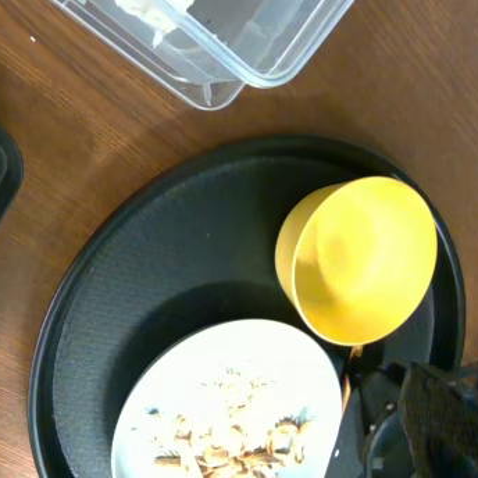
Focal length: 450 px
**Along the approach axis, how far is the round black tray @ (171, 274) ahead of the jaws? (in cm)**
~20.2 cm

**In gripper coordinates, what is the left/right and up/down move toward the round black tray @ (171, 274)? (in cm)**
1.0 cm to the left, 9.7 cm down

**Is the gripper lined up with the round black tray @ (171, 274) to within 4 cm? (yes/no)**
no

